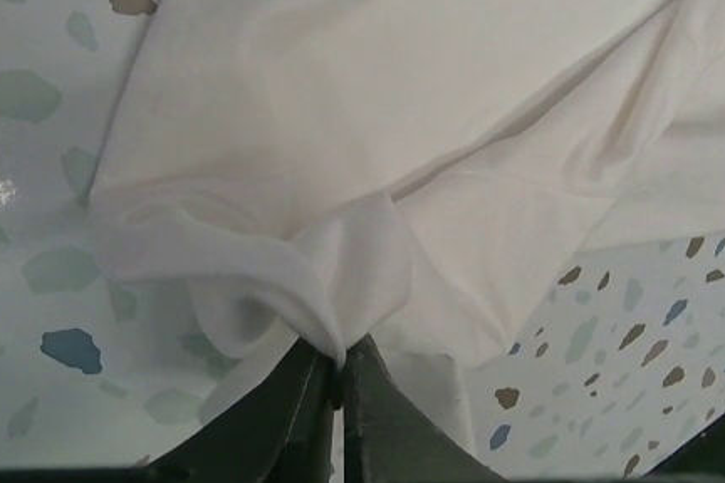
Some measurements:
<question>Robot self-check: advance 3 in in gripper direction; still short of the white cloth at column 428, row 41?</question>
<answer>Yes.</answer>
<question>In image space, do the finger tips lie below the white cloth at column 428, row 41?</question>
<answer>Yes.</answer>
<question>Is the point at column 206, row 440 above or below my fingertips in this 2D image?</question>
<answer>Below.</answer>
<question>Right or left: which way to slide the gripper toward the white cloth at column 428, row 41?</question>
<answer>Right.</answer>
